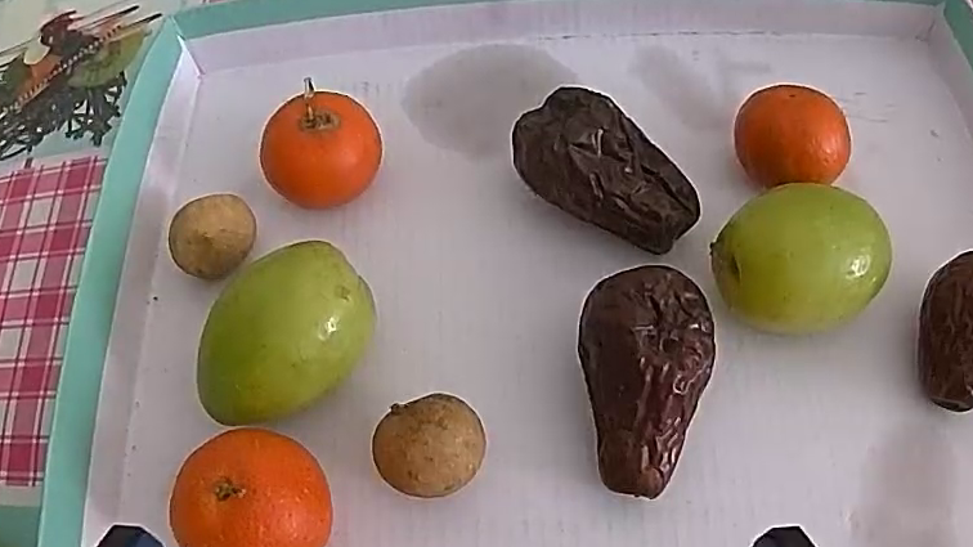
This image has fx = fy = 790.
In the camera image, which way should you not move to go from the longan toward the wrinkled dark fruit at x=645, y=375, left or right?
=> left
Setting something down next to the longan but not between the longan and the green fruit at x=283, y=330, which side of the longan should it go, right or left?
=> right
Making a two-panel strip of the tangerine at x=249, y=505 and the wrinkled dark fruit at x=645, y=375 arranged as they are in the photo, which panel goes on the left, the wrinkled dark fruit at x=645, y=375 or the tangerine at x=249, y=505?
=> the tangerine
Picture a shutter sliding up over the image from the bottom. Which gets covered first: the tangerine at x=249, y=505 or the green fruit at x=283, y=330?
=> the tangerine
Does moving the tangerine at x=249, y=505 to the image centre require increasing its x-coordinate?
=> yes
